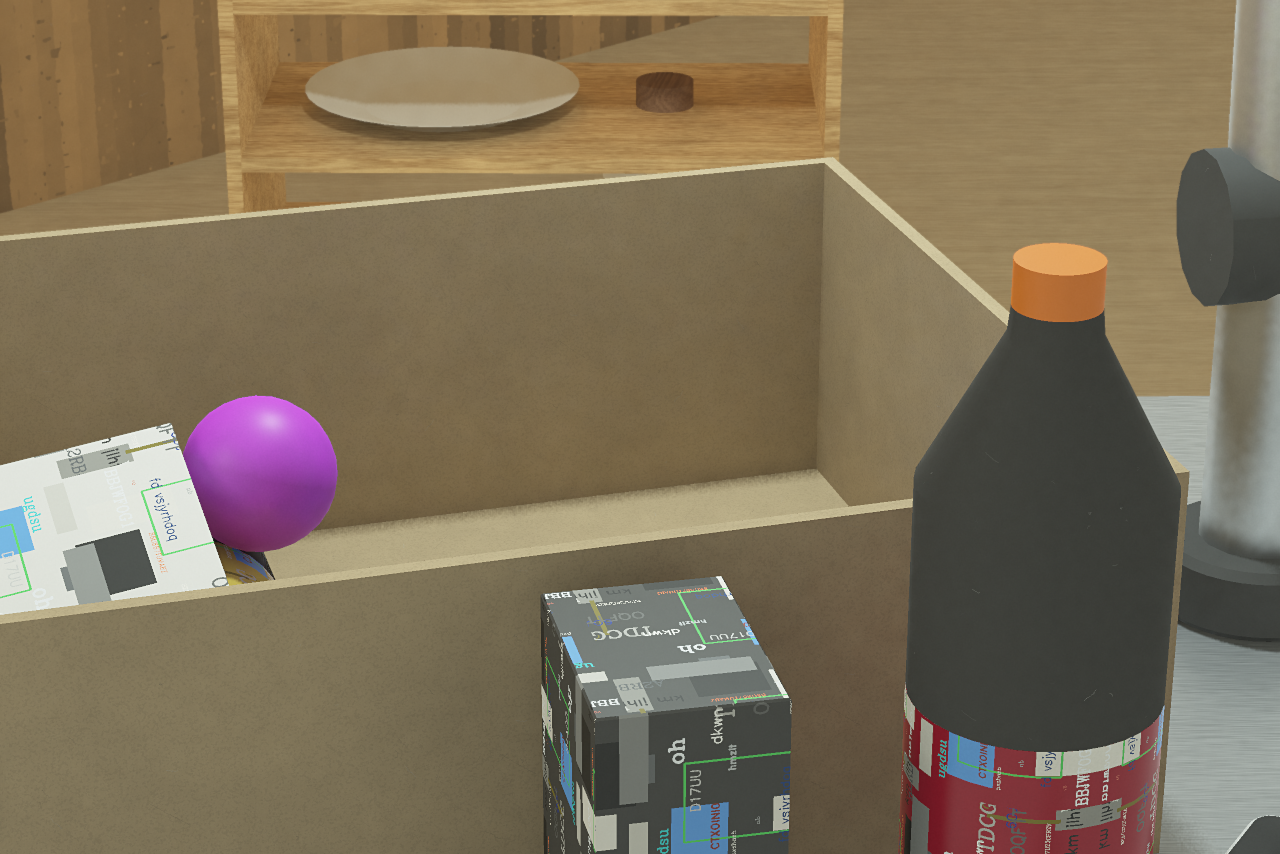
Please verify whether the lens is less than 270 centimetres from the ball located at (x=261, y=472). yes
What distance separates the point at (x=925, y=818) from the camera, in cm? roughly 103 centimetres
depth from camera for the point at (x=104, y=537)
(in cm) roughly 122 centimetres
